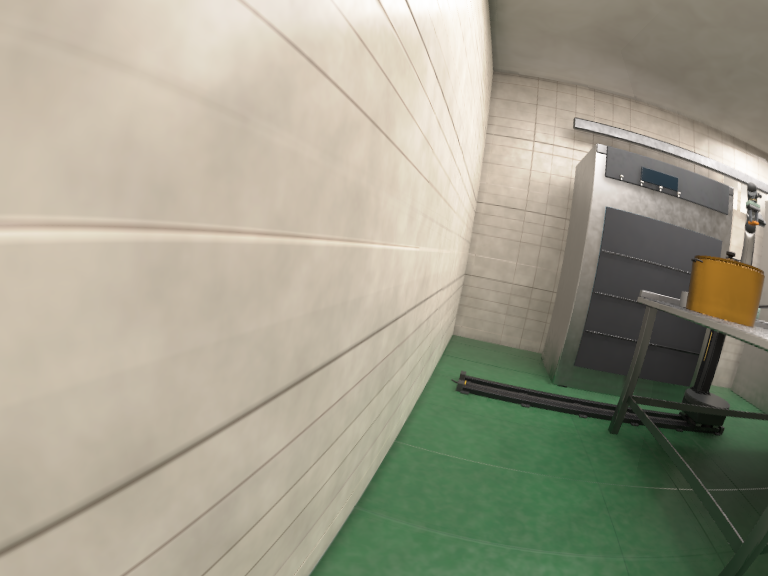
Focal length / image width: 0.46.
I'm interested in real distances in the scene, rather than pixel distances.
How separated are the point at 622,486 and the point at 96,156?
194.2 cm

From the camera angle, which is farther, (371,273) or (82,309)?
(371,273)

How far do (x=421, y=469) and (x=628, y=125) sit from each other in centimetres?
388.6

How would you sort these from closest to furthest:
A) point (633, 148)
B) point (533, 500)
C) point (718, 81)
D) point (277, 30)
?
point (277, 30) < point (533, 500) < point (718, 81) < point (633, 148)

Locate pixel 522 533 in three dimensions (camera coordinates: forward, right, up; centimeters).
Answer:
(94.8, 48.4, -85.9)

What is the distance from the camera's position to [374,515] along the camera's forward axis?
1.01 m

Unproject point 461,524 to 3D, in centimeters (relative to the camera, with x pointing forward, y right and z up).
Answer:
(99.7, 26.7, -81.6)

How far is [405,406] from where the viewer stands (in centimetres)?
159.6

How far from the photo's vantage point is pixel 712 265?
3.845 ft

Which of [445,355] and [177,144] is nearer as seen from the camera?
[177,144]

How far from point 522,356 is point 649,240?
164.4 centimetres

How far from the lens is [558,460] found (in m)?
1.43

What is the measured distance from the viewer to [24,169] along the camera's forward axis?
0.378 feet

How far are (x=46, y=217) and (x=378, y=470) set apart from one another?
1381mm

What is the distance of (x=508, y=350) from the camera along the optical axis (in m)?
3.37

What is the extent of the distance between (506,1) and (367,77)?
2.65 meters

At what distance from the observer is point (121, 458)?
0.694 feet

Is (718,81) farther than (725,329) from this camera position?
Yes

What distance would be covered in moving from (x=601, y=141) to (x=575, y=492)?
3398 millimetres

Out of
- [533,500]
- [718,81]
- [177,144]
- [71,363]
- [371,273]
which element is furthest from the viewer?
[718,81]

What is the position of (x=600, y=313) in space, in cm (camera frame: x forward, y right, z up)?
(231.3, 164.8, -19.4)

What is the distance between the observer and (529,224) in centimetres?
335.0

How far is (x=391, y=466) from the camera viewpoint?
1.31 metres
